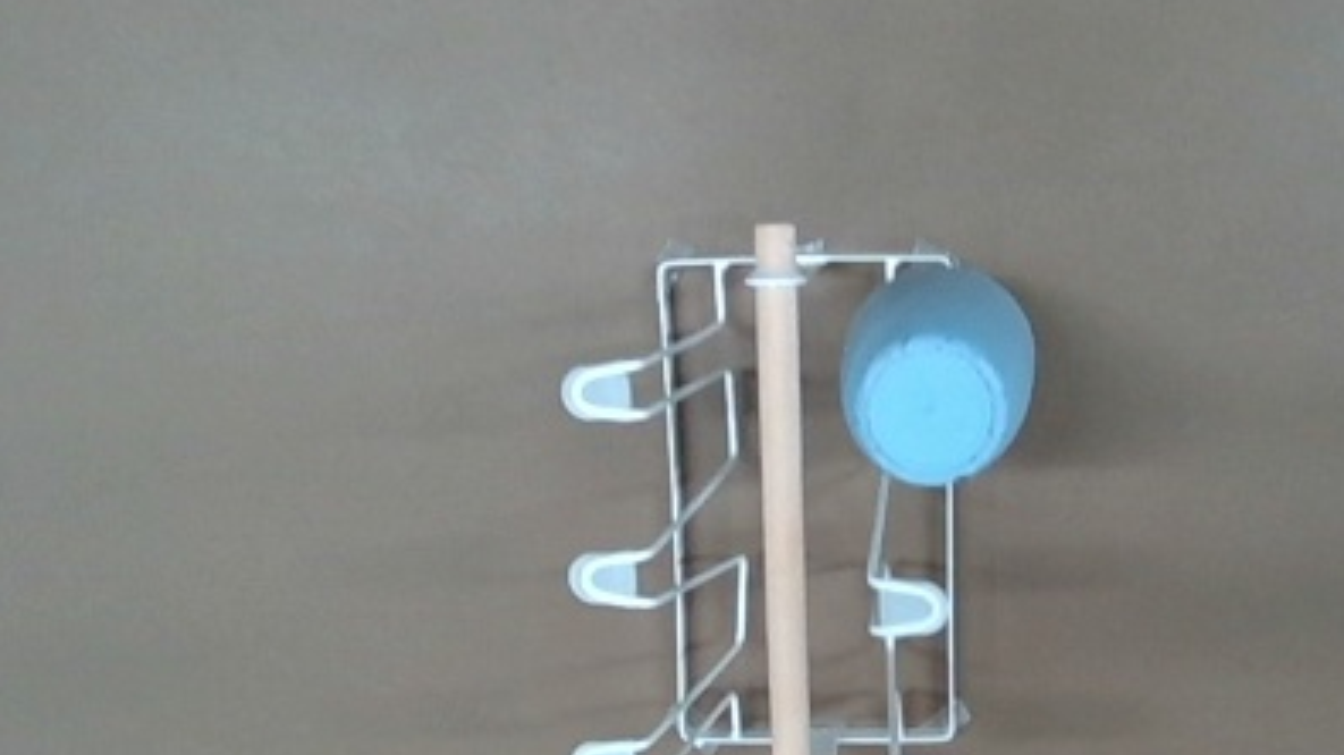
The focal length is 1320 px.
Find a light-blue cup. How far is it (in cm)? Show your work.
Pixel: (937, 355)
Edge pixels: (842, 375), (1032, 375)
Size in the image = 1032 - 842 = 190 px
Real size ≈ 6.8 cm
Distance = focal length × real size / size in the image = 1320 × 6.8 / 190 = 47.2 cm
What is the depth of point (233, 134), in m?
0.598
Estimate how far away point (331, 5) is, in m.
0.584
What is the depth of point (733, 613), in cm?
63.5
